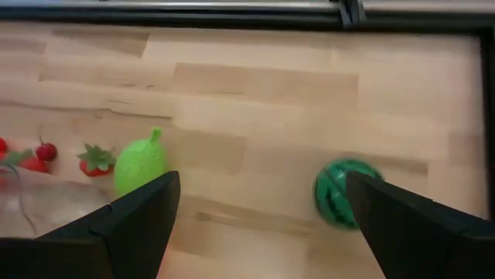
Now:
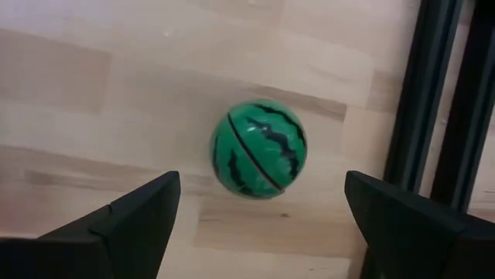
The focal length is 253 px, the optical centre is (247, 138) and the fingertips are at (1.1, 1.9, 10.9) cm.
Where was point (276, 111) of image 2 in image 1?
[358, 162]
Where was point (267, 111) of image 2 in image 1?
[352, 162]
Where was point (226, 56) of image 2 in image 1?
[321, 132]
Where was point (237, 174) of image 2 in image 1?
[332, 204]
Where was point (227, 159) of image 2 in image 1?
[325, 193]
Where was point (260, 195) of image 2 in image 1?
[351, 224]
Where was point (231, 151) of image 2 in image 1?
[327, 188]
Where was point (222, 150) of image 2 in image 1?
[321, 189]
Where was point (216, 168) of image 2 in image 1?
[318, 207]
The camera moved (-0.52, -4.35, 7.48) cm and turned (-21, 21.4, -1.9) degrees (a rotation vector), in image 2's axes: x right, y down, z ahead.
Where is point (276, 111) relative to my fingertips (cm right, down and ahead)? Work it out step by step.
Same point in image 1: (358, 162)
Lens distortion: small
With the camera's turn undone = (358, 162) rotated by (21, -21.4, 1.9) degrees = (259, 70)
Shift in y = 70 - 111 = -41 px
Pixels from centre = 70 - 138 = -68 px
Depth = (focal length * move down - pixels from centre * move ahead) / shift = (253 * (-4.35) - (-68) * 7.48) / (-41) = (-1100.55 - (-508.64)) / (-41) = -591.91 / (-41) = 14.4 cm
Right of the camera = (x - centre x) * depth / focal length = (276 - 247) * 14.4 / 253 = 1.7 cm
Down from the camera = (y - centre y) * depth / focal length = (111 - 138) * 14.4 / 253 = -1.5 cm
From the fingertips = (right, down, depth) - fingertips = (1.7, -1.5, 14.4) - (1.1, 1.9, 10.9) = (0.6, -3.4, 3.5) cm
If I closed now, would that point be between the fingertips? no
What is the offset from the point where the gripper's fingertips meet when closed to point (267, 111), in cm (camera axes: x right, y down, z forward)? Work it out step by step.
Same point in image 1: (352, 162)
Lens distortion: small
With the camera's turn undone = (352, 162) rotated by (21, -21.4, 1.9) degrees = (253, 70)
Shift in y = 70 - 111 = -41 px
Pixels from centre = 70 - 138 = -68 px
Depth = (focal length * move down - pixels from centre * move ahead) / shift = (253 * (-4.35) - (-68) * 7.48) / (-41) = (-1100.55 - (-508.64)) / (-41) = -591.91 / (-41) = 14.4 cm
Right of the camera = (x - centre x) * depth / focal length = (267 - 247) * 14.4 / 253 = 1.1 cm
Down from the camera = (y - centre y) * depth / focal length = (111 - 138) * 14.4 / 253 = -1.5 cm
From the fingertips = (right, down, depth) - fingertips = (1.1, -1.5, 14.4) - (1.1, 1.9, 10.9) = (0.0, -3.4, 3.5) cm
If I closed now, would that point be between the fingertips? no
